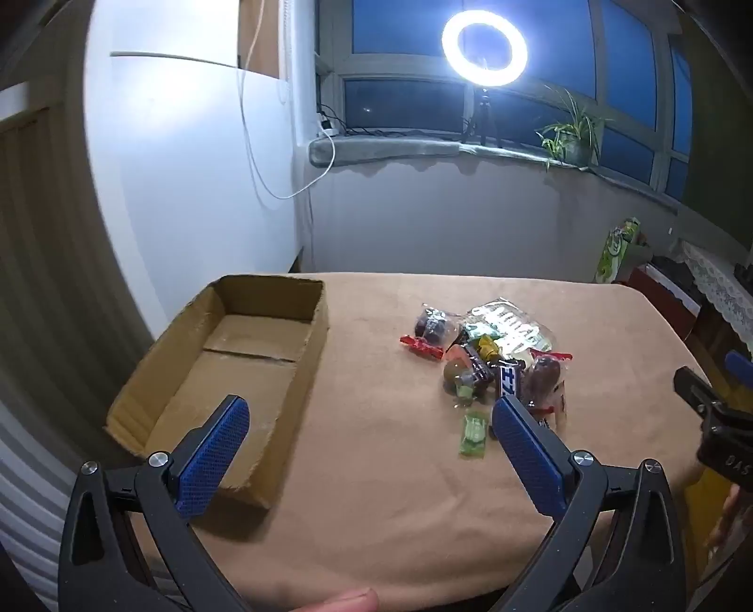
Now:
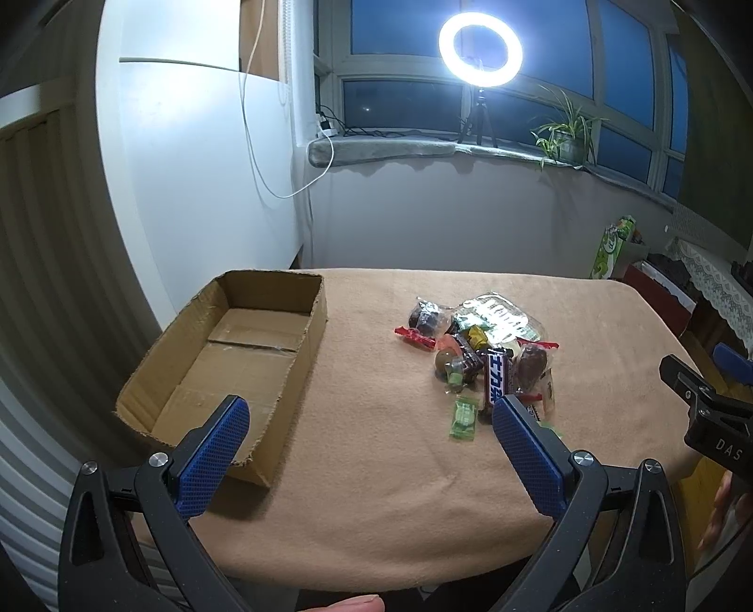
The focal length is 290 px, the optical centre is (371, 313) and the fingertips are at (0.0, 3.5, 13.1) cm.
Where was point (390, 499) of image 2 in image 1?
[397, 521]
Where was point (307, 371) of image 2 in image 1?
[308, 384]
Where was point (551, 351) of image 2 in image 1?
[564, 363]
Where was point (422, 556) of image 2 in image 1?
[431, 578]
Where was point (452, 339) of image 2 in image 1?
[462, 350]
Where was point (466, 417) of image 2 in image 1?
[476, 433]
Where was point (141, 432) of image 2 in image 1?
[133, 450]
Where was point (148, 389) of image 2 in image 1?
[141, 401]
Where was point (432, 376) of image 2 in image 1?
[440, 389]
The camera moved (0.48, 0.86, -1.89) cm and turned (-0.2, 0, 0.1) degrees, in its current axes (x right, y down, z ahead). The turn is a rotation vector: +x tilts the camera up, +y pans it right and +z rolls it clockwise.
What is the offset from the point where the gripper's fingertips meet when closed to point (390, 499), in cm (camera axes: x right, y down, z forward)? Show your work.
Same point in image 1: (397, 521)
Lens distortion: too large to triangulate
Depth ≈ 20.3 cm
Right of the camera ≈ 1.6 cm
Down from the camera ≈ 15.4 cm
From the fingertips = (right, down, depth) − fingertips = (1.6, 15.4, 20.3) − (0.0, 3.5, 13.1) = (1.6, 11.9, 7.2) cm
Would closing now pinch that exact spot? no
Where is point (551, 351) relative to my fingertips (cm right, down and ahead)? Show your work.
Same point in image 1: (564, 363)
Lens distortion: too large to triangulate
Depth ≈ 25.8 cm
Right of the camera ≈ 18.7 cm
Down from the camera ≈ 4.0 cm
From the fingertips = (right, down, depth) − fingertips = (18.7, 4.0, 25.8) − (0.0, 3.5, 13.1) = (18.7, 0.5, 12.7) cm
Would closing now pinch that exact spot? no
